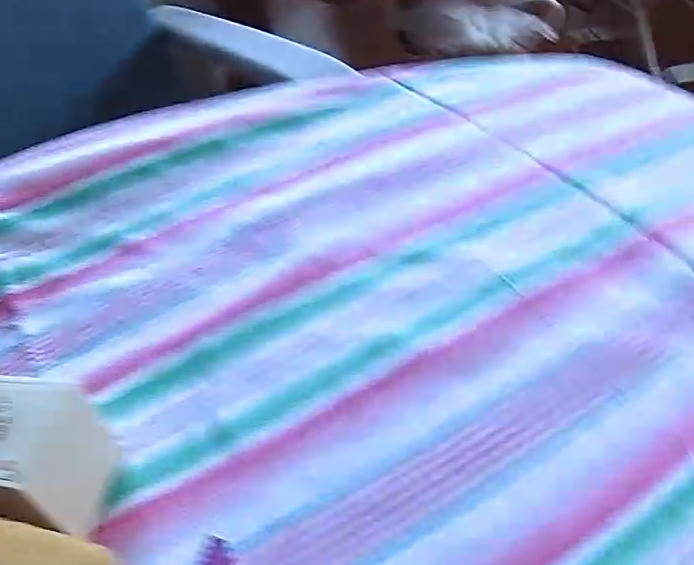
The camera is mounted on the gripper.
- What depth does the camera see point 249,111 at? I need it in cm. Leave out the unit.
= 45.4
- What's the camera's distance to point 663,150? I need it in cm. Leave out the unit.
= 39.3
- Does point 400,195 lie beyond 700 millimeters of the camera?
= No
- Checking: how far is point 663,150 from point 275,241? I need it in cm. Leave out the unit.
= 28.2
